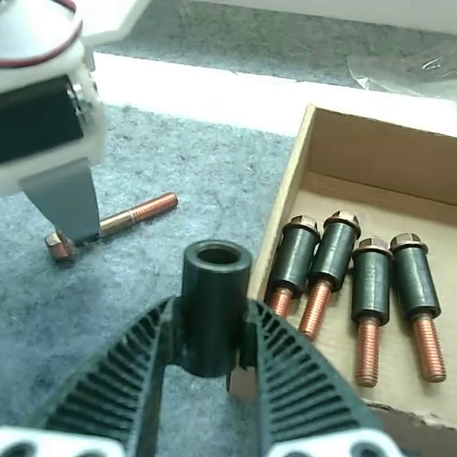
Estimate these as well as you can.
Of the black sleeve and the cardboard box, which lies nearer to the camera?
black sleeve
Let's figure out how wide the black sleeve is. Answer in m. Number only.
0.018
length the black sleeve please
Answer in m. Number only.
0.040
